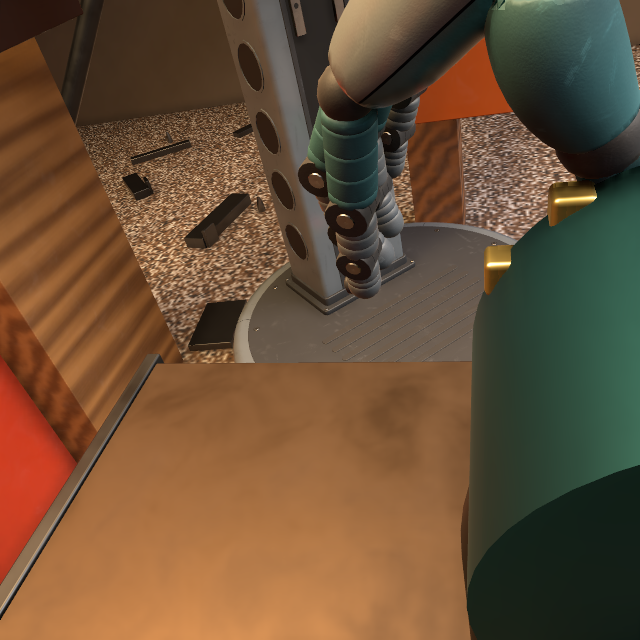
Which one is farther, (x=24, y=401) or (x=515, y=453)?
(x=24, y=401)

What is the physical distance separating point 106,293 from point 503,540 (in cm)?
89.0

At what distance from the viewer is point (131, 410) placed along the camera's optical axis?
41.2 cm

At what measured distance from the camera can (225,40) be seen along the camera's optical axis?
2.298m

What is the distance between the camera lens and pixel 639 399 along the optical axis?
0.332ft

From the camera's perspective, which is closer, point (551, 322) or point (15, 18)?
point (551, 322)

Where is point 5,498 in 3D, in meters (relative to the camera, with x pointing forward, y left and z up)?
(0.821, 0.438, -0.249)

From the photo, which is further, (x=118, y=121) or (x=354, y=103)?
(x=118, y=121)

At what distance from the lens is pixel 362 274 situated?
0.735 feet

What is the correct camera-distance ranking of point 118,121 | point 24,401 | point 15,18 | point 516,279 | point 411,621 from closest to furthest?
point 516,279 → point 411,621 → point 15,18 → point 24,401 → point 118,121

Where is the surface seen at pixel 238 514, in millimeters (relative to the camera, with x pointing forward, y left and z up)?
(325, 45, -107)

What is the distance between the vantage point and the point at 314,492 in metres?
0.326

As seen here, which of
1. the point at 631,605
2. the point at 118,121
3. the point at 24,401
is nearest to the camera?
the point at 631,605

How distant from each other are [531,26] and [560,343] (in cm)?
6.8

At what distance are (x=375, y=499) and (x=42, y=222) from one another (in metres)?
0.666

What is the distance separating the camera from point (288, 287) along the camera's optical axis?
862mm

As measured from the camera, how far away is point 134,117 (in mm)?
2590

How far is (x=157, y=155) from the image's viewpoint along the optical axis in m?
2.109

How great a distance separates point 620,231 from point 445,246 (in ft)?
2.428

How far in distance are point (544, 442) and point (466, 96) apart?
0.712m

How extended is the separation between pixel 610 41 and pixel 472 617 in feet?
0.434

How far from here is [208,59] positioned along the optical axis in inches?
92.87

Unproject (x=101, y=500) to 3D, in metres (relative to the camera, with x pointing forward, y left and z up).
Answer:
(0.353, 0.131, -0.108)
